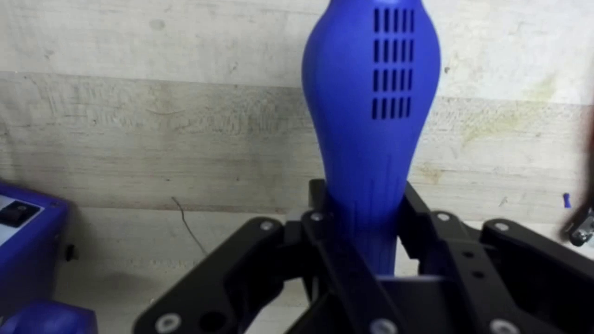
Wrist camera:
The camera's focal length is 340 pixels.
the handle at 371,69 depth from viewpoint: 4.7 in
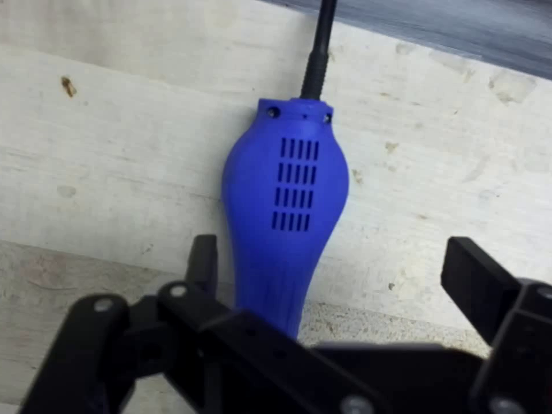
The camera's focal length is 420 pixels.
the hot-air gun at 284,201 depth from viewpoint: 6.9 in
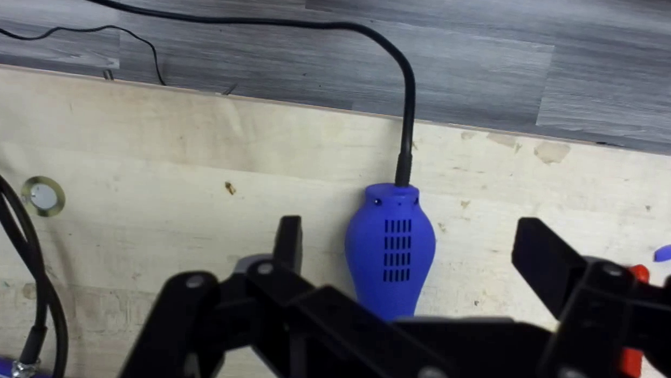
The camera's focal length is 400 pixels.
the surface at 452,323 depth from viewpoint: 3.8 in
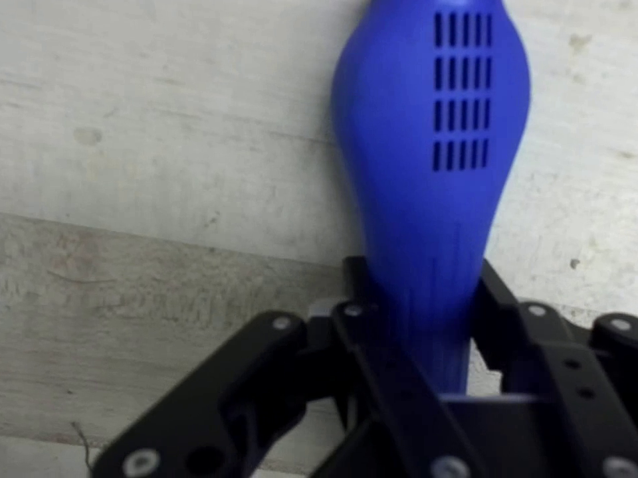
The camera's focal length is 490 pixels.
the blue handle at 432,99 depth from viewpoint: 4.6 in
